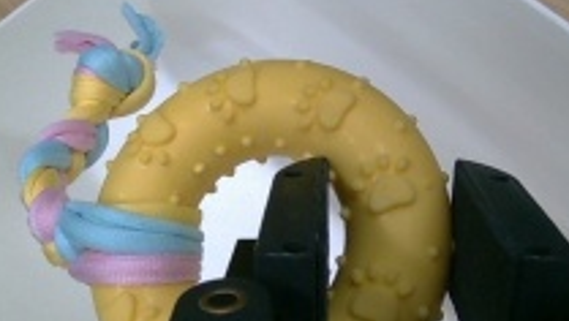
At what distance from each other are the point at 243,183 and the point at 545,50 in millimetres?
185

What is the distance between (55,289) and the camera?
12.10 inches

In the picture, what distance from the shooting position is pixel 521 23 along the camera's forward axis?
164 mm

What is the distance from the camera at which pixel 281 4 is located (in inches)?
11.44

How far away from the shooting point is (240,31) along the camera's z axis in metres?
0.336

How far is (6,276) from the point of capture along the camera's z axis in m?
0.296

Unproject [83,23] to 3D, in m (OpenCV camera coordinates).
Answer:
(-0.095, -0.065, 0.297)

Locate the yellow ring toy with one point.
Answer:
(366, 202)

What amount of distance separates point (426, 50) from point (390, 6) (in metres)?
0.020

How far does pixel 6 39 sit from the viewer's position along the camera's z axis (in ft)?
0.901

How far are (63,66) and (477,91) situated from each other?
202 millimetres

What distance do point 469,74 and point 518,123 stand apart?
0.024 m

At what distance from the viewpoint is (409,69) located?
0.238 meters

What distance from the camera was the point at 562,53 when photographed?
15.8 centimetres

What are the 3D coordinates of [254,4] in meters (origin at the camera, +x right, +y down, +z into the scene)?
(-0.014, -0.080, 0.312)
